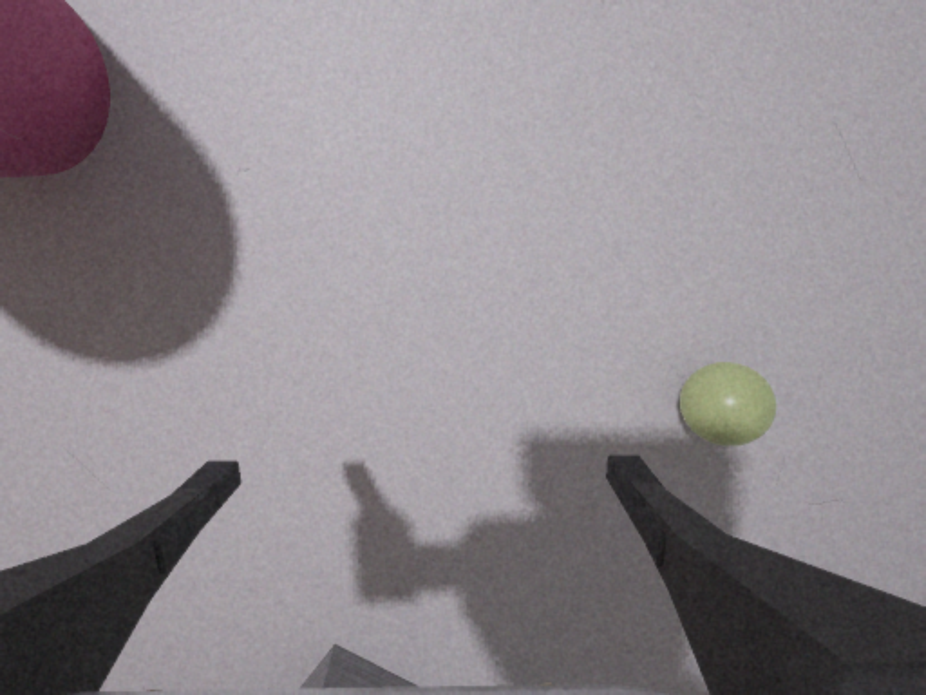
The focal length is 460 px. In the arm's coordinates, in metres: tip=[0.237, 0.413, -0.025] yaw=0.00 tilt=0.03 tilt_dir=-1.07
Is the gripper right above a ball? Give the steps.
Ball: at (727, 404)
Spot straight below the gripper: (434, 381)
Gap right in the image ≈ 0.101 m
Gap up in the image ≈ 0.000 m
Image right, in the arm's axes = (cos(yaw), sin(yaw)) = (cos(0.00), sin(0.00)) = (1.000, 0.000)
Image up, in the arm's axes = (-sin(yaw), cos(yaw)) = (0.000, 1.000)
Move = gap right · image right + gap up · image up = 0.101 · (1.000, 0.000) + 0.000 · (0.000, 1.000) = (0.101, 0.000) m
New position = tip + move = (0.237, 0.413) + (0.101, 0.000) = (0.338, 0.413) m
Distance to move = √(0.101² + 0.000²) = 0.101 m
Lined up (within 0.02 m)? 0.101 ≥ 0.02, so no
